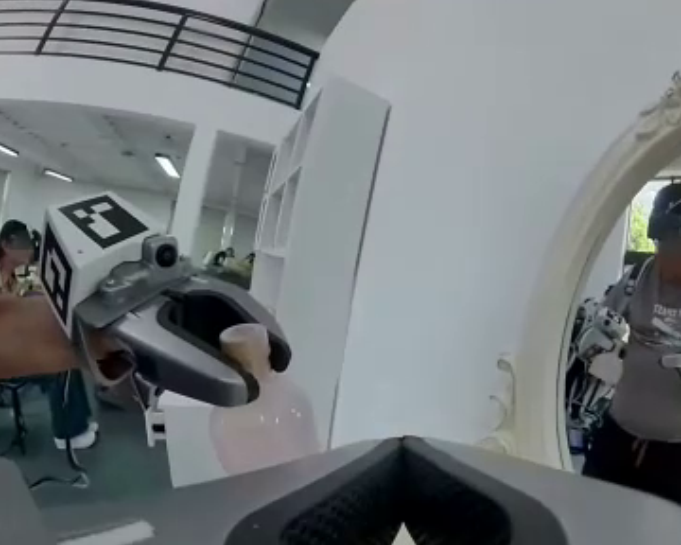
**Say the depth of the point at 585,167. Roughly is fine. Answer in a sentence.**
The camera is separated from the point at 585,167 by 0.31 meters.

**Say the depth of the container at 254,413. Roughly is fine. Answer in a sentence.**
The camera is separated from the container at 254,413 by 0.17 meters.

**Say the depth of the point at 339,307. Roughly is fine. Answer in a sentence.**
The camera is separated from the point at 339,307 by 1.03 meters.

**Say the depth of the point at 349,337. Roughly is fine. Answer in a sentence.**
The camera is separated from the point at 349,337 by 1.01 meters.

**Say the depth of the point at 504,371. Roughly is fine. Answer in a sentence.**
The camera is separated from the point at 504,371 by 0.38 meters.

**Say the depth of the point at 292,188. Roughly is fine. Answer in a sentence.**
The camera is separated from the point at 292,188 by 1.20 meters.

